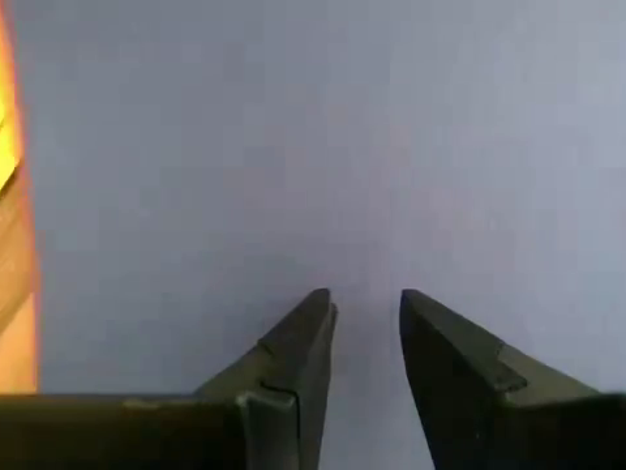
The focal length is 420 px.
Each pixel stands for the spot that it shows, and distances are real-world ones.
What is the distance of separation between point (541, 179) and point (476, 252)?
3.8 centimetres

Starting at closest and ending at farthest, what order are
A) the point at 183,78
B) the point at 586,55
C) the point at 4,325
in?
the point at 4,325 < the point at 183,78 < the point at 586,55

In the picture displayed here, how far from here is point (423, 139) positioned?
133 millimetres

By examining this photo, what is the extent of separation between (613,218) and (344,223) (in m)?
0.10

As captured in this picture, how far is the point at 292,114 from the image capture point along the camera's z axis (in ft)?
0.41

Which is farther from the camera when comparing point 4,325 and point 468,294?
point 468,294

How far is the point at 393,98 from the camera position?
133 mm

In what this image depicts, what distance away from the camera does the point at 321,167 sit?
12.4 centimetres

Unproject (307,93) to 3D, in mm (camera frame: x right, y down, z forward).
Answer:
(-2, -42, 127)

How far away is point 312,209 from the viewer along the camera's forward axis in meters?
0.12

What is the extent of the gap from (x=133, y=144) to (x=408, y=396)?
101mm

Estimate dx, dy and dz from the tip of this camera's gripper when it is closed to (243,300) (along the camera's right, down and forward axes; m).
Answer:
(-0.033, -0.003, 0.002)

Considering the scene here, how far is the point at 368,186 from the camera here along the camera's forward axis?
126 mm

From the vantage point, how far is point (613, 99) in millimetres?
156

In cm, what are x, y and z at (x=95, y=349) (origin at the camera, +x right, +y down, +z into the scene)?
(-5.1, 2.7, 10.0)

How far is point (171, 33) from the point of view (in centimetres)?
12.1

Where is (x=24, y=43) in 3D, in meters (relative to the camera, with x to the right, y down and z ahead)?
(-0.074, -0.049, 0.111)

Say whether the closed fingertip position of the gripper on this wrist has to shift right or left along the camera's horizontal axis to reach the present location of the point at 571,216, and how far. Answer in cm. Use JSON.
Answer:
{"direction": "right", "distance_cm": 7.4}

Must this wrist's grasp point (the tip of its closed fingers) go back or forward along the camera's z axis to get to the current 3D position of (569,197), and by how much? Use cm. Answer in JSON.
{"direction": "forward", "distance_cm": 3.3}

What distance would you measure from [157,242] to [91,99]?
42mm

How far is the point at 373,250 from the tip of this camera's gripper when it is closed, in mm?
21

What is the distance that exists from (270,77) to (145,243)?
6.0cm

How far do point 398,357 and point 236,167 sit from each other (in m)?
0.07

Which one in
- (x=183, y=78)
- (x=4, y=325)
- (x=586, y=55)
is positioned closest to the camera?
(x=4, y=325)

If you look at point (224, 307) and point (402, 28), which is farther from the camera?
point (402, 28)

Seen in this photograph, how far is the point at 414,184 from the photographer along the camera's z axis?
0.425 feet

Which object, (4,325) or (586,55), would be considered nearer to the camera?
(4,325)
